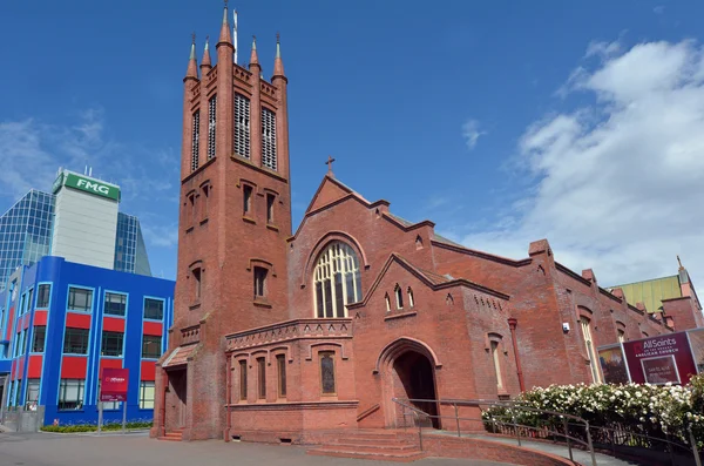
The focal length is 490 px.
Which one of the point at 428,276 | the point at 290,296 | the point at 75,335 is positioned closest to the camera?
the point at 428,276

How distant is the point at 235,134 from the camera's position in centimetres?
2831

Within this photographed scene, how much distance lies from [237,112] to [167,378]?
15.3 metres

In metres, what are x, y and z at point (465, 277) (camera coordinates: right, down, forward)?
(4.97, 1.96, 21.58)

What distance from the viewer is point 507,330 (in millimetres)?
20156

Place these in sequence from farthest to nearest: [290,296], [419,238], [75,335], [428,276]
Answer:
1. [75,335]
2. [290,296]
3. [419,238]
4. [428,276]

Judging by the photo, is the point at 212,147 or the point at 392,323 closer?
the point at 392,323

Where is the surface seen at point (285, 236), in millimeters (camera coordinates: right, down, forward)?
(-3910, 208, 28969)

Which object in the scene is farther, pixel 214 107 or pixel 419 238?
pixel 214 107

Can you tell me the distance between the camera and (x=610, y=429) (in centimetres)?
1220

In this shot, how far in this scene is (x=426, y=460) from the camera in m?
13.9

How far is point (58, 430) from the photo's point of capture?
105 feet

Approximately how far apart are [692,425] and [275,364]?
15.2 metres

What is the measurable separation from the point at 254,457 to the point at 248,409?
5.65 meters

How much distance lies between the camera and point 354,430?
17547 mm

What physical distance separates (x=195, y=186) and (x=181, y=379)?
35.1ft

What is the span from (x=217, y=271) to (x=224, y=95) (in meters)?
10.5

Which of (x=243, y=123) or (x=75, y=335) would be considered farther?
(x=75, y=335)

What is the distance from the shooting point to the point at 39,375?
35875 millimetres

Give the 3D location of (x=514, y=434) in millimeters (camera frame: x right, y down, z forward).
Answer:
(5043, 6263, 15242)

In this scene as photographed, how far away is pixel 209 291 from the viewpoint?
80.8ft

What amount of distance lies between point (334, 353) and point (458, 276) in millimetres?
6378

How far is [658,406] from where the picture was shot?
408 inches
